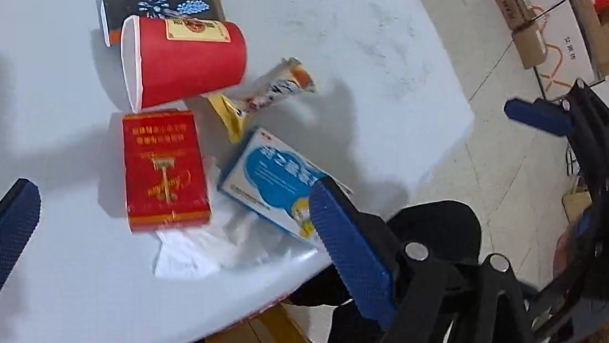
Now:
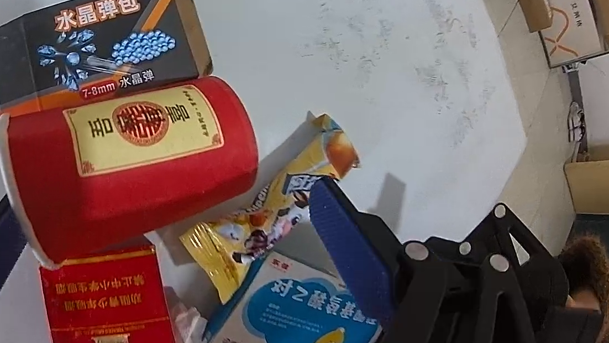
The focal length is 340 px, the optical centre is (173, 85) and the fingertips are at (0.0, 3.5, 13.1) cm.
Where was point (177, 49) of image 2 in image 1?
[209, 9]
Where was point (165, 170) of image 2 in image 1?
[204, 46]
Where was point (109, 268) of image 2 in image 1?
[166, 119]
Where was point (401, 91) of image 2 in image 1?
[347, 55]
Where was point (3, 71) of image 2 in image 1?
[116, 12]
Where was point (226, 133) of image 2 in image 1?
[232, 38]
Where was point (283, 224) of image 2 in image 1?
[265, 98]
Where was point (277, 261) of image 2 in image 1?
[264, 134]
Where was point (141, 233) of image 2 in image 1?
[187, 96]
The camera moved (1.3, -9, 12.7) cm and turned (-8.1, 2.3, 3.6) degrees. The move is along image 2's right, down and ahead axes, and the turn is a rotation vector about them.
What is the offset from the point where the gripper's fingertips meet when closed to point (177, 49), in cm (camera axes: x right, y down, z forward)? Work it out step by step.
Same point in image 1: (209, 9)
Lens distortion: small
Without the rotation = (209, 9) rotated by (8.1, -2.3, -3.6) degrees = (190, -45)
Disparity in y = -45 - 49 = -94 px
Pixels from centre = -45 - 85 = -130 px
Depth = (focal length * move down - pixels from centre * move ahead) / disparity = (340 * (-9) - (-130) * 12.7) / (-94) = (-3060 - (-1651)) / (-94) = -1409 / (-94) = 15.0 cm
Right of the camera = (x - centre x) * depth / focal length = (177 - 173) * 15.0 / 340 = 0.2 cm
Down from the camera = (y - centre y) * depth / focal length = (49 - 85) * 15.0 / 340 = -1.6 cm
Offset = (right, down, depth) - fingertips = (0.2, -1.6, 15.0) - (0.0, 3.5, 13.1) = (0.2, -5.1, 1.9) cm
Between the fingers? no
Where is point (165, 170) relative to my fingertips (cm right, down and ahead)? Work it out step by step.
Same point in image 1: (204, 46)
Lens distortion: small
Without the rotation = (204, 46) rotated by (8.1, -2.3, -3.6) degrees = (187, -5)
Disparity in y = -5 - 170 = -175 px
Pixels from centre = -5 - 85 = -90 px
Depth = (focal length * move down - pixels from centre * move ahead) / disparity = (340 * (-9) - (-90) * 12.7) / (-175) = (-3060 - (-1143)) / (-175) = -1917 / (-175) = 11.0 cm
Right of the camera = (x - centre x) * depth / focal length = (165 - 173) * 11.0 / 340 = -0.3 cm
Down from the camera = (y - centre y) * depth / focal length = (170 - 85) * 11.0 / 340 = 2.8 cm
Offset = (right, down, depth) - fingertips = (-0.3, 2.8, 11.0) - (0.0, 3.5, 13.1) = (-0.3, -0.7, -2.1) cm
Between the fingers? maybe
